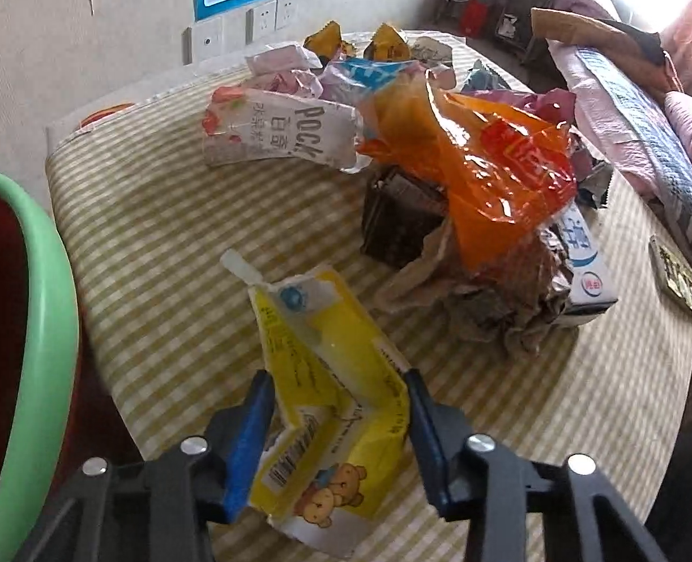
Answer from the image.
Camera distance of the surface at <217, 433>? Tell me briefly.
Its depth is about 7.9 cm.
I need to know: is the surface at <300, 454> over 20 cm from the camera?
No.
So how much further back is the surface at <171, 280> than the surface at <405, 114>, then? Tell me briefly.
Close to 3.1 cm.
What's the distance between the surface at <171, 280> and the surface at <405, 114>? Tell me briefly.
Approximately 13.1 cm.
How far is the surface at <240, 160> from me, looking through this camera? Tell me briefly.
20.3 cm or so.
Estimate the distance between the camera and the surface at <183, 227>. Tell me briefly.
17.2 cm, roughly.
